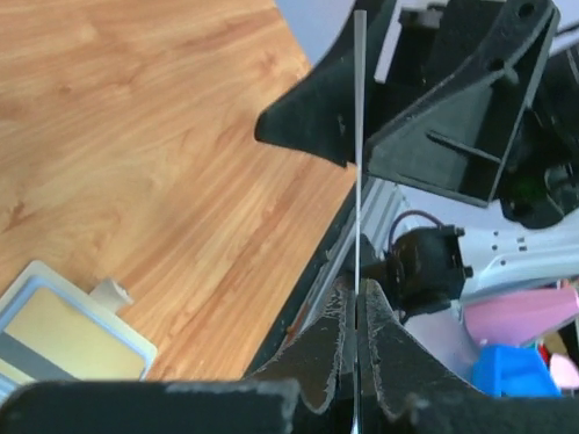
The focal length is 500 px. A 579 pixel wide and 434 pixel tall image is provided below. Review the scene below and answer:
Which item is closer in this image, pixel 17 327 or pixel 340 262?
pixel 17 327

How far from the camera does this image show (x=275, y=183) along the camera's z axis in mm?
573

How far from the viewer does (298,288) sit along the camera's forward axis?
21.24 inches

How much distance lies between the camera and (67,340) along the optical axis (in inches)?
12.73

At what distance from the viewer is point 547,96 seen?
29.2 centimetres

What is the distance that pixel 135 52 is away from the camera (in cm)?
47.0

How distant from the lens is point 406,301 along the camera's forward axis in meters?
0.533

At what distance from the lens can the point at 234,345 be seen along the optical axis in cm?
43.9

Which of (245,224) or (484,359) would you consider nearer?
(245,224)

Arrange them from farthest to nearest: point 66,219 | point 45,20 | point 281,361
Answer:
point 45,20 > point 66,219 > point 281,361

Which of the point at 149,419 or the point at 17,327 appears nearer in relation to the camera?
the point at 149,419

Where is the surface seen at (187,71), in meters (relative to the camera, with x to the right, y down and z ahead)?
(-0.099, -0.144, 0.520)

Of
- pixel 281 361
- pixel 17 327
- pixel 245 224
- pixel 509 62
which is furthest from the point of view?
pixel 245 224

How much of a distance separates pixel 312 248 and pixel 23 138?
315mm

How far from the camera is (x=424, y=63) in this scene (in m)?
0.270

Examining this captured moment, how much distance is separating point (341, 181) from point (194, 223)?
29.5cm

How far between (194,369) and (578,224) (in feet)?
1.316

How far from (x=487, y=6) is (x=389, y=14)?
0.052 meters

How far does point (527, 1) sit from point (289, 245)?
376mm

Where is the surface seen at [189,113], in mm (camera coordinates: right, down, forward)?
(-93, -99, 500)

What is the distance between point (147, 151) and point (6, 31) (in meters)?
0.124

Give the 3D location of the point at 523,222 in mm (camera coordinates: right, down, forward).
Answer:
(178, 4, 361)

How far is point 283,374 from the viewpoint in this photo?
0.256 ft
